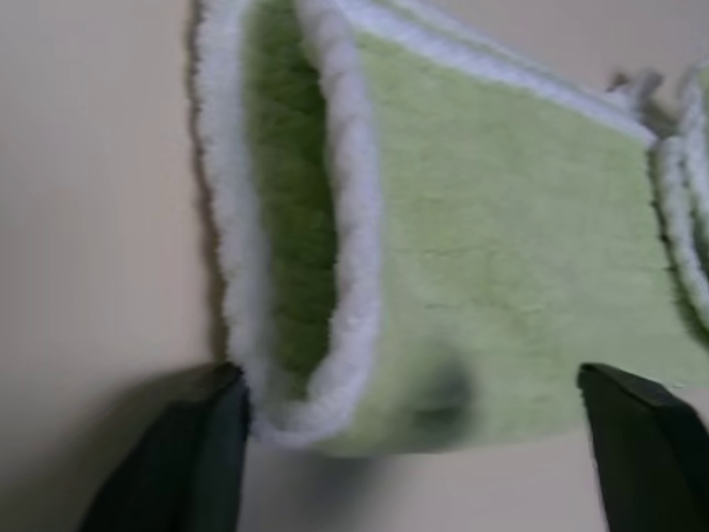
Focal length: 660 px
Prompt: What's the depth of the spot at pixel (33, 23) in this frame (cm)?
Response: Measured from the camera, the spot at pixel (33, 23) is 12.4 cm away.

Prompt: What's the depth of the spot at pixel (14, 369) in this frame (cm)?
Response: Measured from the camera, the spot at pixel (14, 369) is 10.5 cm away.

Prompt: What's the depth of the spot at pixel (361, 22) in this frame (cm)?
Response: Measured from the camera, the spot at pixel (361, 22) is 16.5 cm away.

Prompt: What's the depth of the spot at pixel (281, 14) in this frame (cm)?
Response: Measured from the camera, the spot at pixel (281, 14) is 15.6 cm away.

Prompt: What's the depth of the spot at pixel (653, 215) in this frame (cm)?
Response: Measured from the camera, the spot at pixel (653, 215) is 26.6 cm away.

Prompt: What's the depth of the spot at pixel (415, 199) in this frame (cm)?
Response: Measured from the camera, the spot at pixel (415, 199) is 16.7 cm away.

